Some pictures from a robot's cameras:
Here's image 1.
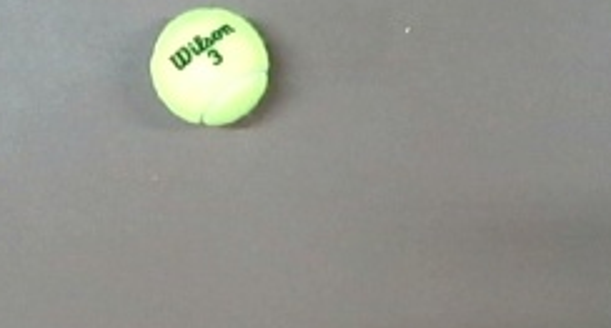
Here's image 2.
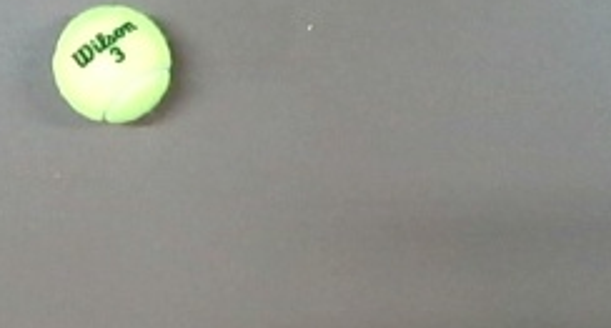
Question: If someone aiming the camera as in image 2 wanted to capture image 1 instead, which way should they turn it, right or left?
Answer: left

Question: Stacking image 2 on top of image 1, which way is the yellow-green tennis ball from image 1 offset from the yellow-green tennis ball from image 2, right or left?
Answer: right

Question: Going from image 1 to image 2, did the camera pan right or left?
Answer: right

